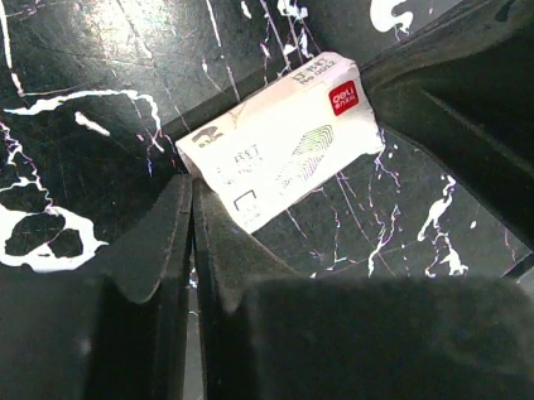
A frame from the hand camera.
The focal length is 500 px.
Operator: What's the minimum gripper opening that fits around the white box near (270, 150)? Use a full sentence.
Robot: The span of the white box near (270, 150) from edge to edge is 0.032 meters.
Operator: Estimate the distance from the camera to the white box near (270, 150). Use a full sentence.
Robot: The white box near (270, 150) has a depth from the camera of 0.135 meters.
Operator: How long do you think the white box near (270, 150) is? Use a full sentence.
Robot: In real life, the white box near (270, 150) is about 0.051 meters long.
